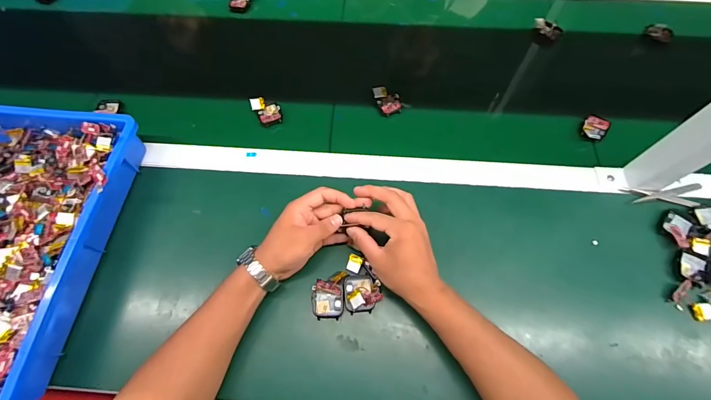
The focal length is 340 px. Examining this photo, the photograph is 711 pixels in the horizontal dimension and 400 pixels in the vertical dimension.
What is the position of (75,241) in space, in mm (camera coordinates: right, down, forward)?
(-327, 48, 397)

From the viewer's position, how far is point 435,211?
0.480m

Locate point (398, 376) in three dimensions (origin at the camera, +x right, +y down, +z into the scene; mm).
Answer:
(50, 204, 393)

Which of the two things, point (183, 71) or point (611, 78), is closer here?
point (611, 78)

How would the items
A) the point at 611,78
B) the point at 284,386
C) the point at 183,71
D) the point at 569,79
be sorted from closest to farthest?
1. the point at 284,386
2. the point at 611,78
3. the point at 569,79
4. the point at 183,71

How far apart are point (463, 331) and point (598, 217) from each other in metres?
0.270

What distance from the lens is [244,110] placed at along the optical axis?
1.773 ft

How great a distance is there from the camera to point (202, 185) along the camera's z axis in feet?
1.593

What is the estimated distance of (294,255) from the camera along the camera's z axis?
38.6cm

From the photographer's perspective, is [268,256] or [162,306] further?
[162,306]

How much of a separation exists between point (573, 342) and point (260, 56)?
3.960ft

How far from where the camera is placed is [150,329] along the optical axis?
41.4 centimetres

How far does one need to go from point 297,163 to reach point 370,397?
12.68 inches

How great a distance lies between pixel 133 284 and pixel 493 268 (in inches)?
18.42

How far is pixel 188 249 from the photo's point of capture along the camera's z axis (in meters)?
0.458

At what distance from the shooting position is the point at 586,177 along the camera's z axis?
0.490 meters

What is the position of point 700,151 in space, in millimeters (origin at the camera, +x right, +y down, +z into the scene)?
(401, -57, 395)

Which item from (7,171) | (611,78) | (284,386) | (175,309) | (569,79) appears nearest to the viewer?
(284,386)

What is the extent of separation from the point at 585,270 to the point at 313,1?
0.675 metres

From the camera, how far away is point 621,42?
659 millimetres

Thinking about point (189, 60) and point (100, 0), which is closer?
point (100, 0)

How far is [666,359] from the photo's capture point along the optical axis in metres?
0.390

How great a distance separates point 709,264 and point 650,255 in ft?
0.209
